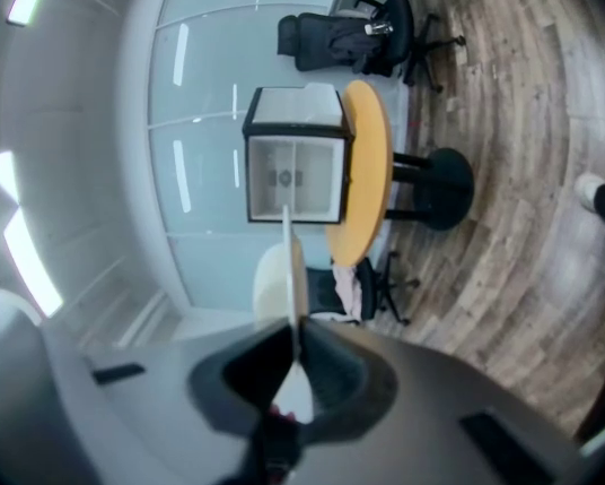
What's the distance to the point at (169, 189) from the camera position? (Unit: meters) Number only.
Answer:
1.300
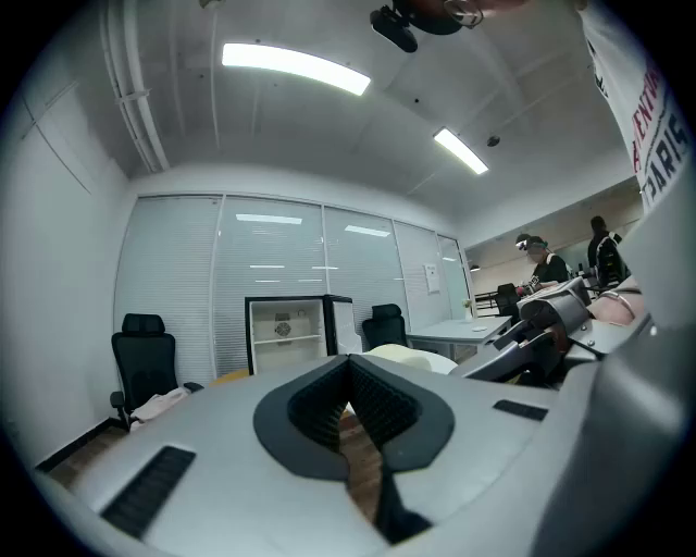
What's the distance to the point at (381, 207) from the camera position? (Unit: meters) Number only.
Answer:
2.262
